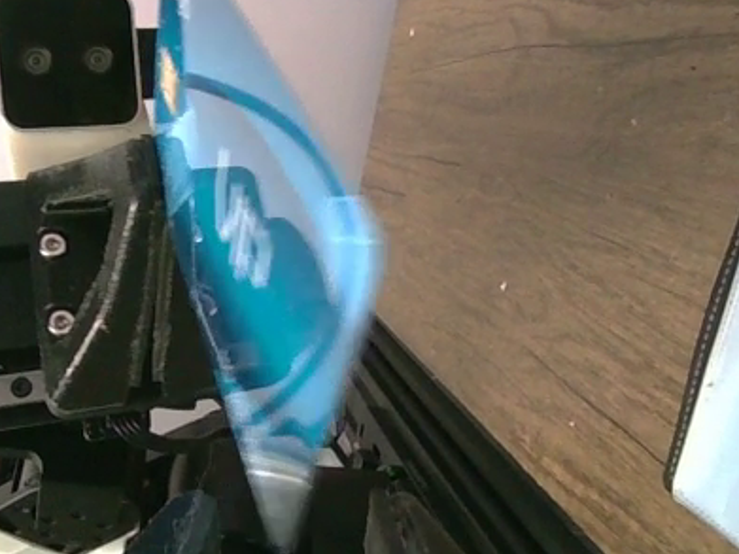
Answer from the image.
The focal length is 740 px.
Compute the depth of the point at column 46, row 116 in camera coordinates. 8.3 in.
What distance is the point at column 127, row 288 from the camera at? 6.0 in, roughly.
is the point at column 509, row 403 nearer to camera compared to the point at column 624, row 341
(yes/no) No
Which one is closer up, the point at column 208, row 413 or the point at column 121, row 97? The point at column 121, row 97 is the nearer one.
